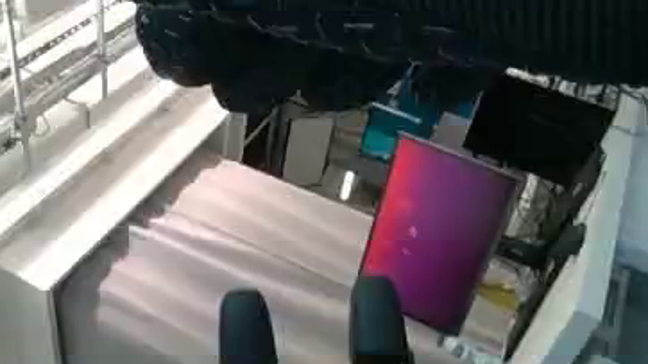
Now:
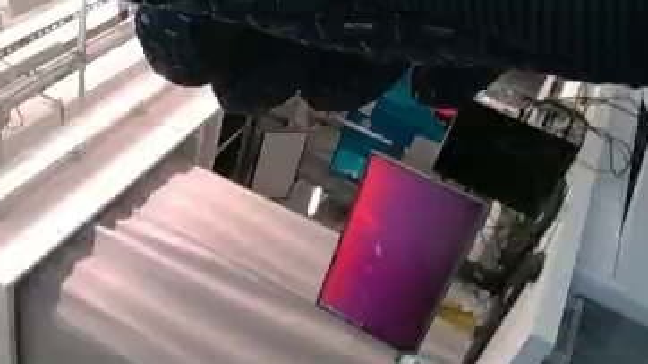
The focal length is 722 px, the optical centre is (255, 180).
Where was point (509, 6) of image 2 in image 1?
on the gripper
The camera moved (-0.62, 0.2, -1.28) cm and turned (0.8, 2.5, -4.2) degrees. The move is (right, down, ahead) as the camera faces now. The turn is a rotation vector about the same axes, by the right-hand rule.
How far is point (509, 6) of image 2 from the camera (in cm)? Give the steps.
In image 1: it moves with the camera, so can't triangulate
Estimated depth ≈ 6.5 cm
